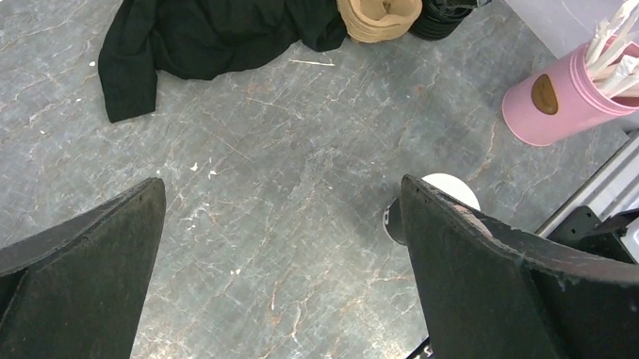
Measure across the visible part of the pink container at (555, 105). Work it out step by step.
True size: about 9.8 cm
Edges: (551, 65), (589, 127)
Apparent size = sqrt((589 - 551)^2 + (127 - 65)^2) = 73 px
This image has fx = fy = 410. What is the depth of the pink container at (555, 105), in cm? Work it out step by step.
Distance from the camera = focal length * true size / apparent size = 410 * 9.8 / 73 = 55.0 cm
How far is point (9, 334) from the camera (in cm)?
6.5
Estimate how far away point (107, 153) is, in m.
0.524
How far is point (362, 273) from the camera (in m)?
0.528
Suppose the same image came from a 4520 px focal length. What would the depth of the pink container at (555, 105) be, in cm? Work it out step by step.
Distance from the camera = focal length * true size / apparent size = 4520 * 9.8 / 73 = 606.8 cm
